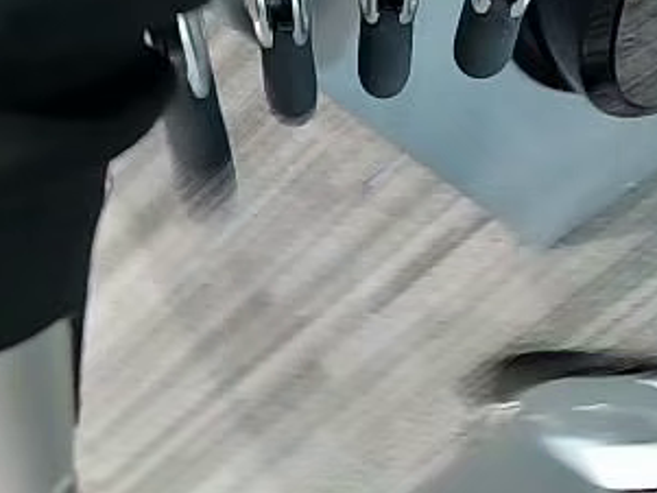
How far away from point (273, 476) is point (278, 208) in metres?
0.310

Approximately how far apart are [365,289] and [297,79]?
1.918 ft

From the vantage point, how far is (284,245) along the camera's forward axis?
805 millimetres

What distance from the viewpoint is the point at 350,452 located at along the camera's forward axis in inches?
29.15

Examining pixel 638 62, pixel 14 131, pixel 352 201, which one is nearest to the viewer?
pixel 14 131

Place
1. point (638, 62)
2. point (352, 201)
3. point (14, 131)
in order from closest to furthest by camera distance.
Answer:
point (14, 131) → point (638, 62) → point (352, 201)

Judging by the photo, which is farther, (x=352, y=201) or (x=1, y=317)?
(x=352, y=201)

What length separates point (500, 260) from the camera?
67.4cm

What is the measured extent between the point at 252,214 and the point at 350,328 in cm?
19.2

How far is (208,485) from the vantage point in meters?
0.835

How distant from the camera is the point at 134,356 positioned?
91.7 centimetres

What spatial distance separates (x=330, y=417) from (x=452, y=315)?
183 millimetres

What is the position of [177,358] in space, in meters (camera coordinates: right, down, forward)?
(-0.193, 0.143, 0.878)

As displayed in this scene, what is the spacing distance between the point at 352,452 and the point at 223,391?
186mm

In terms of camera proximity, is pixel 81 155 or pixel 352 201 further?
pixel 352 201

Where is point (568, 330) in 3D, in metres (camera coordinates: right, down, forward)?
(0.222, 0.077, 0.638)

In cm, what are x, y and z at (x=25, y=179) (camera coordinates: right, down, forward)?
(-2.7, -0.6, 6.1)

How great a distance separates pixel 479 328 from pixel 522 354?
0.048 meters

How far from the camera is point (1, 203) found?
6.1 centimetres

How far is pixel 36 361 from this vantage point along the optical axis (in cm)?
7.2

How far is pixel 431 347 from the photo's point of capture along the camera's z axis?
701 mm

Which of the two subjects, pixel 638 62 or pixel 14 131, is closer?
pixel 14 131

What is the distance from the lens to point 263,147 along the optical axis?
2.734 ft
